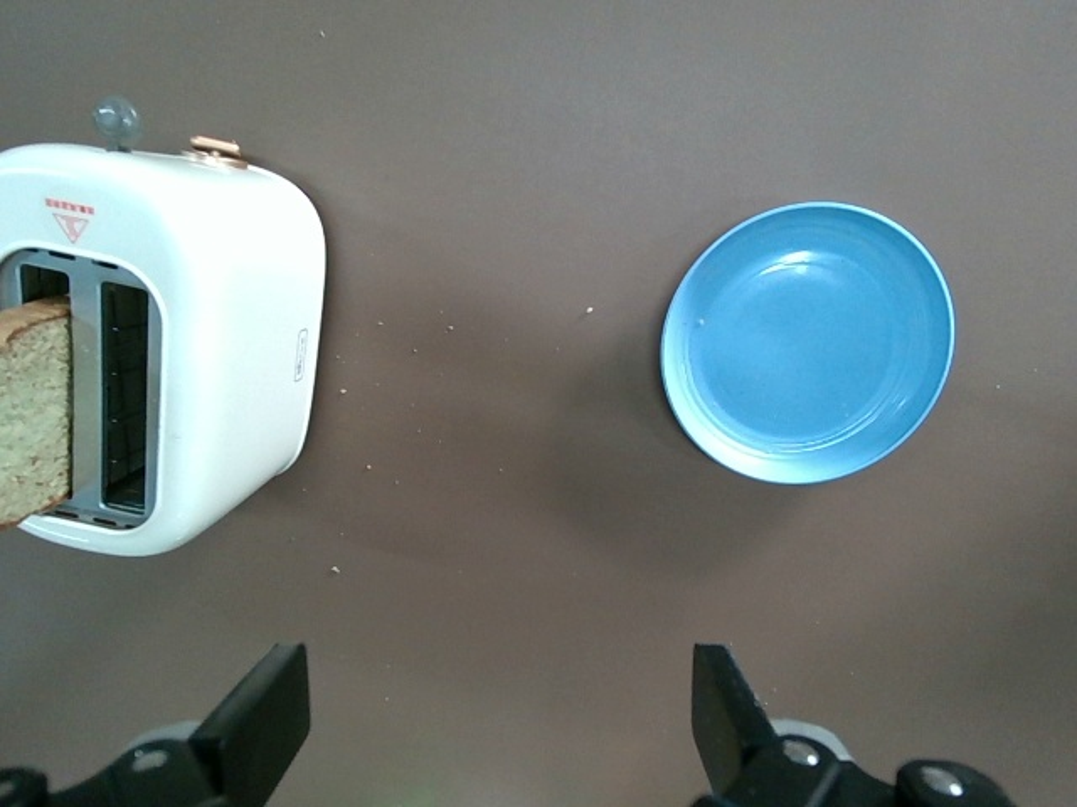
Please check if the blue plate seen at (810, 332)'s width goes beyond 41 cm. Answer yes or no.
no
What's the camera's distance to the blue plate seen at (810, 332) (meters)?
Around 0.464 m.
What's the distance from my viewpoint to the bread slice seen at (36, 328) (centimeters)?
Close to 31.6 cm.
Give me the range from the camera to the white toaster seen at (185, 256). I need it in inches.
Roughly 12.6 in.
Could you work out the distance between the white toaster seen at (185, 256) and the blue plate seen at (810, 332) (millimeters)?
Roughly 395 mm in a straight line.
